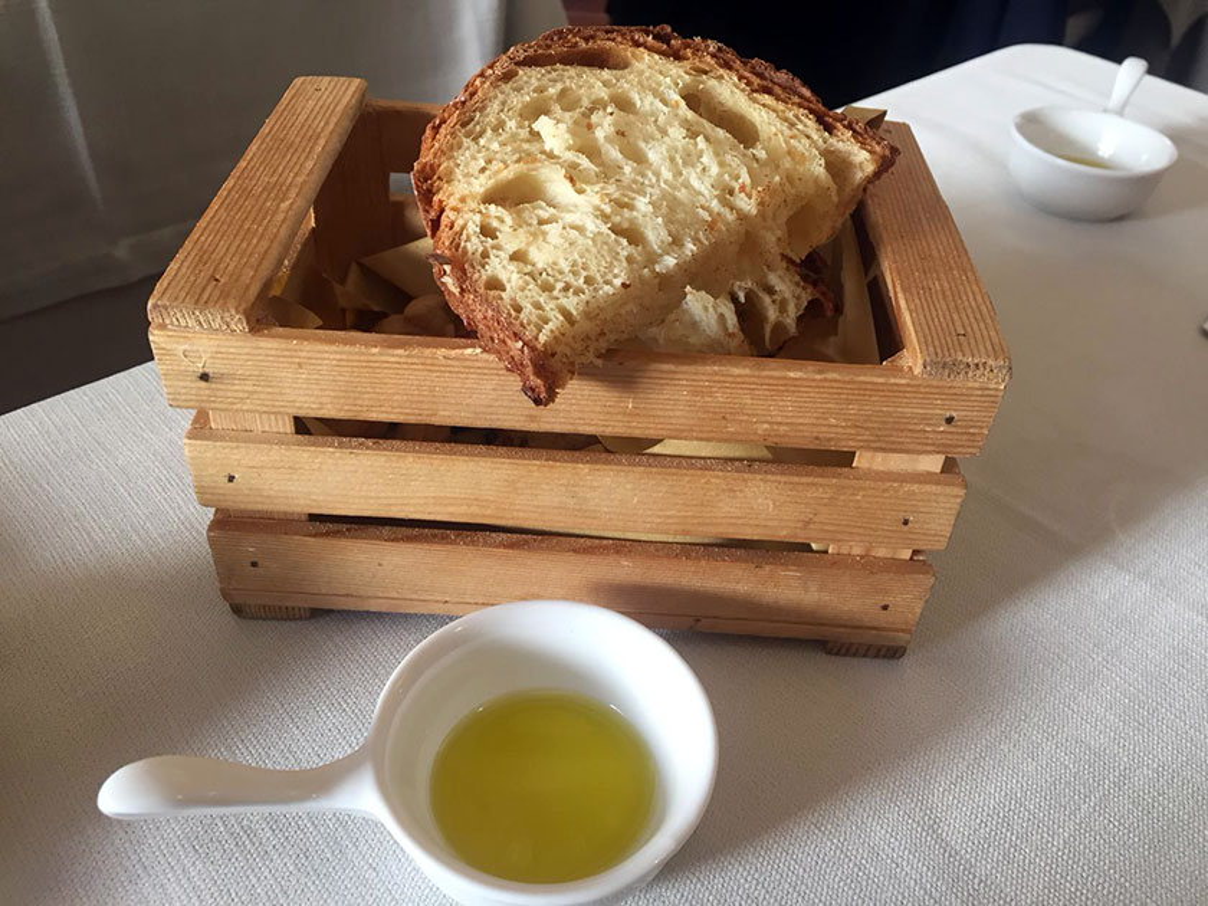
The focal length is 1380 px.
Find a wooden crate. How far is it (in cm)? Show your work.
Position in the image: (540, 492)
Endpoints: (160, 365), (959, 486)
Size in pixels = √((959 − 160)² + (486 − 365)²) = 808 px
Physical size ≈ 20.2 cm
Depth = focal length × physical size ÷ size in pixels = 1380 × 20.2 ÷ 808 = 34.5 cm
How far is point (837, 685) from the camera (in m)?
0.362
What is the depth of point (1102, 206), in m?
0.539
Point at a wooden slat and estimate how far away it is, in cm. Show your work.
Position in the image: (583, 403)
Endpoints: (157, 357), (991, 414)
Size in pixels = √((991 − 157)² + (414 − 357)²) = 836 px
Physical size ≈ 19.7 cm
Depth = focal length × physical size ÷ size in pixels = 1380 × 19.7 ÷ 836 = 32.5 cm
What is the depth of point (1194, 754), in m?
0.350
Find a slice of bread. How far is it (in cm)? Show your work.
Position in the image: (623, 190)
Endpoints: (433, 242), (869, 130)
Size in pixels = √((869 − 433)² + (242 − 130)²) = 450 px
Physical size ≈ 11.7 cm
Depth = focal length × physical size ÷ size in pixels = 1380 × 11.7 ÷ 450 = 35.9 cm
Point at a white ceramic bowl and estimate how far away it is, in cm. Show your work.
Position in the image: (1092, 143)
Endpoints: (1011, 154), (1168, 168)
Size in pixels = √((1168 − 1011)² + (168 − 154)²) = 158 px
Physical size ≈ 6.2 cm
Depth = focal length × physical size ÷ size in pixels = 1380 × 6.2 ÷ 158 = 54.2 cm
